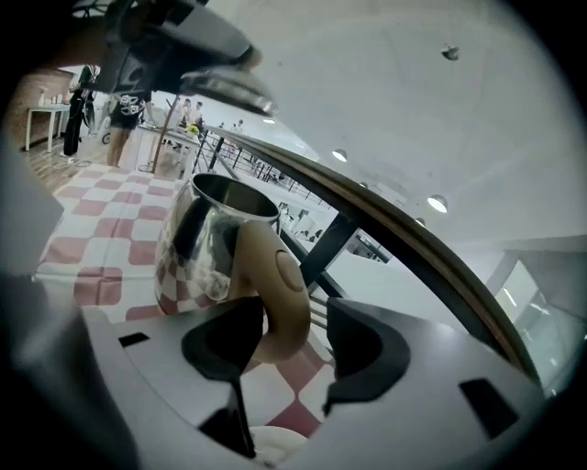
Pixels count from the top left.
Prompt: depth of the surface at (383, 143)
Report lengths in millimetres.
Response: 3191

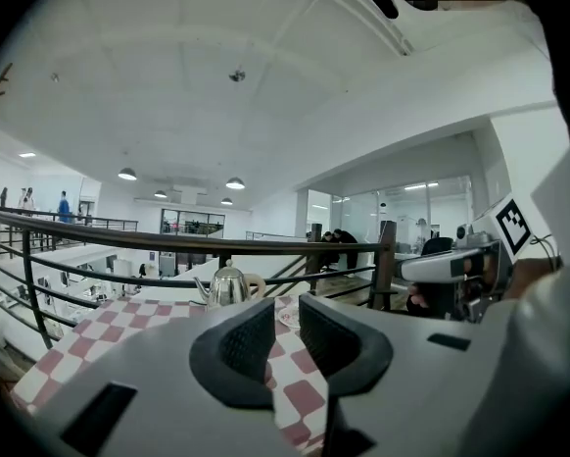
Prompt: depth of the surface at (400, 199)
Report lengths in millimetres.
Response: 3000

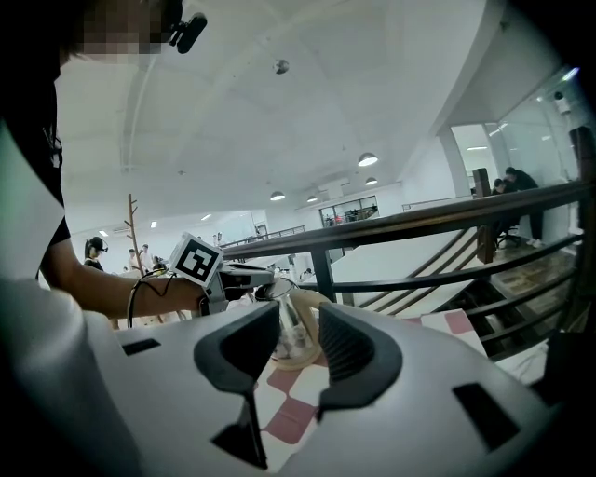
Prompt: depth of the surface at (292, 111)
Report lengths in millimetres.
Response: 2446

